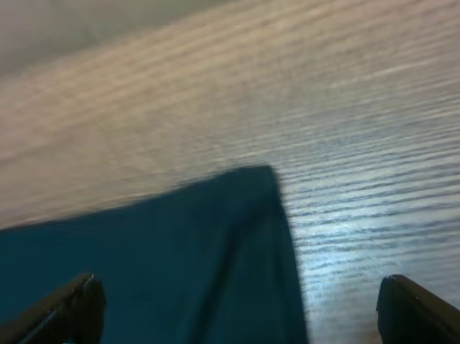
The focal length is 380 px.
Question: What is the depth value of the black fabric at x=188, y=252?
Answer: Around 199 mm.

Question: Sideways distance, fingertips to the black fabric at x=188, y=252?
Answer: Should be 28 mm left.

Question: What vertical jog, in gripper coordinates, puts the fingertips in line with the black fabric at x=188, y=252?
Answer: Move 58 mm down.

